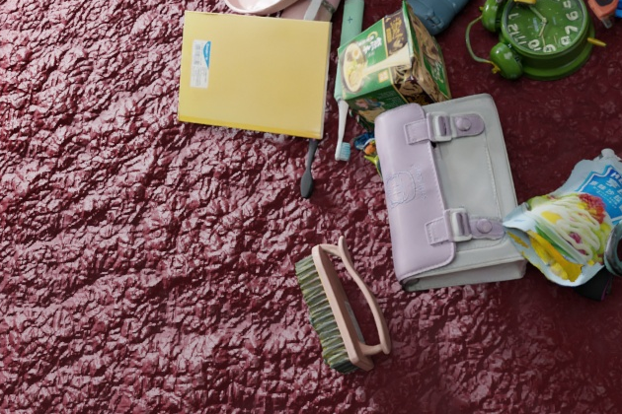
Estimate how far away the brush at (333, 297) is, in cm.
99.8
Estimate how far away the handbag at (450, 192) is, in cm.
100.6
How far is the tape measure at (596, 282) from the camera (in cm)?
95.9
